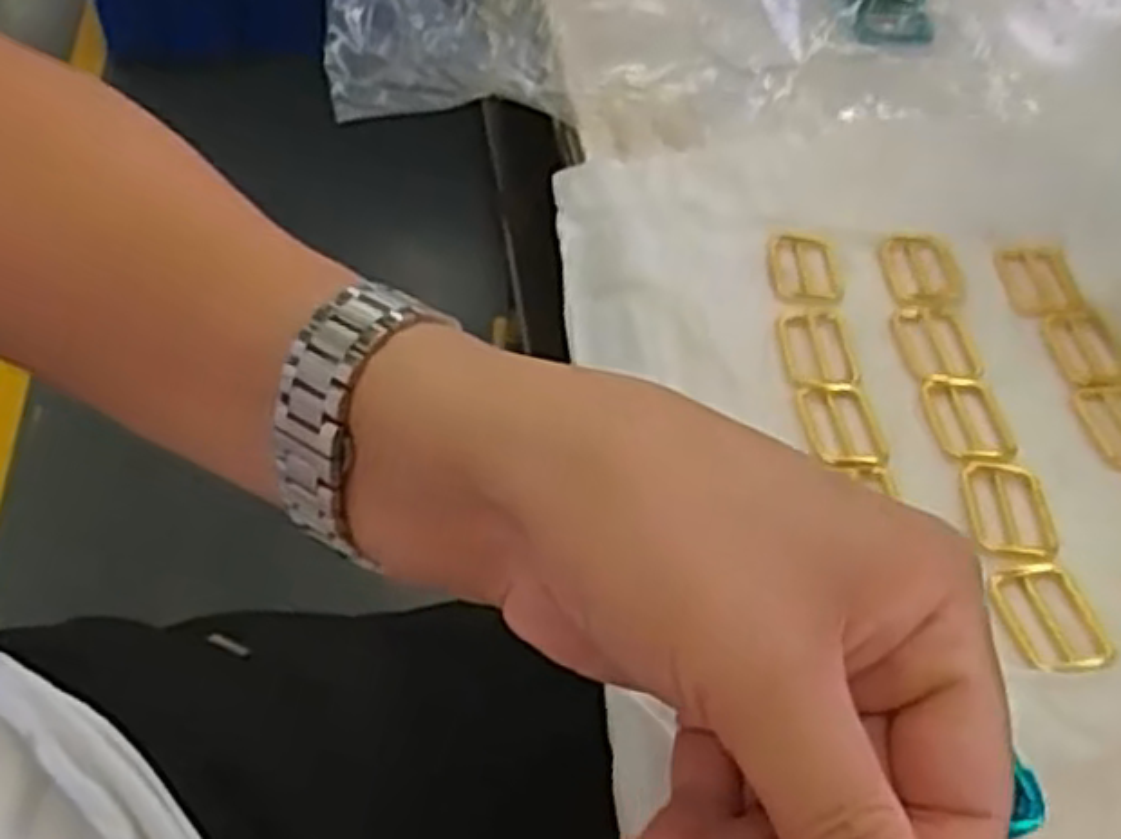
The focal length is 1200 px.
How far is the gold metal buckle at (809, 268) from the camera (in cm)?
54.7
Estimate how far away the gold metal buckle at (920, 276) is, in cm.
54.8
